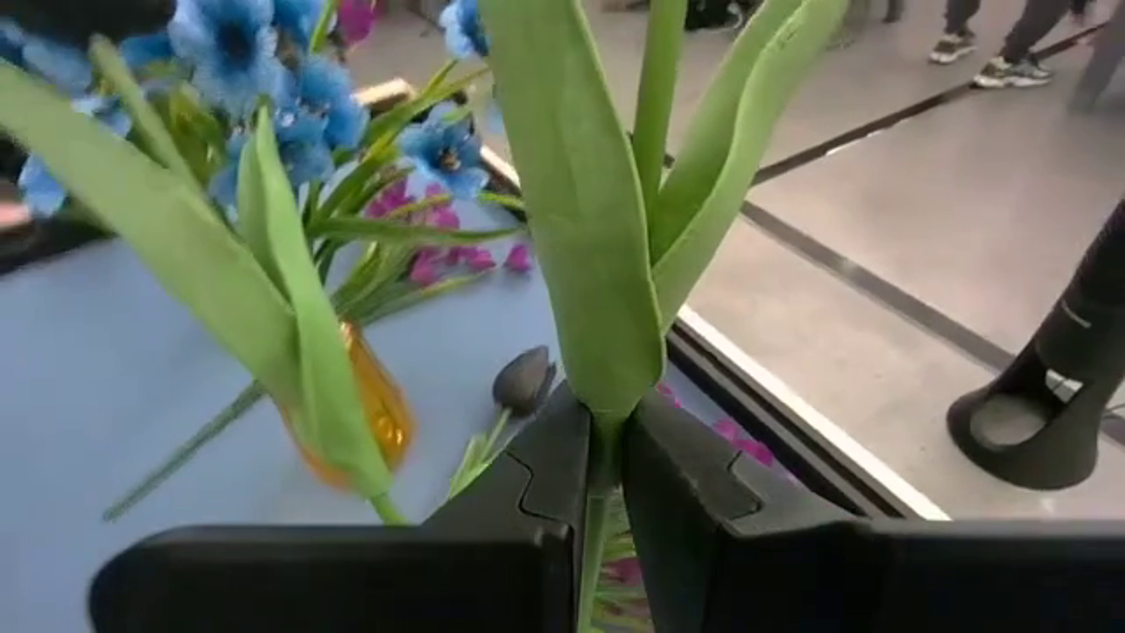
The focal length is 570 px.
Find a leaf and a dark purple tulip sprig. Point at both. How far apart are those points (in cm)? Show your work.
Leaf: at (572, 152), depth ≈ 7.7 cm
Dark purple tulip sprig: at (524, 378), depth ≈ 34.7 cm
Difference in the image plane ≈ 6.7 cm
Depth difference = 34.7 - 7.7 = 27.0 cm
Distance = √(difference in the image plane² + depth difference²) = √(6.7² + 27.0²) = 27.8 cm
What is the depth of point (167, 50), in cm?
14.7
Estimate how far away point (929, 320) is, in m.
1.475
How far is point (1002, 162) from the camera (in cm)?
196.1
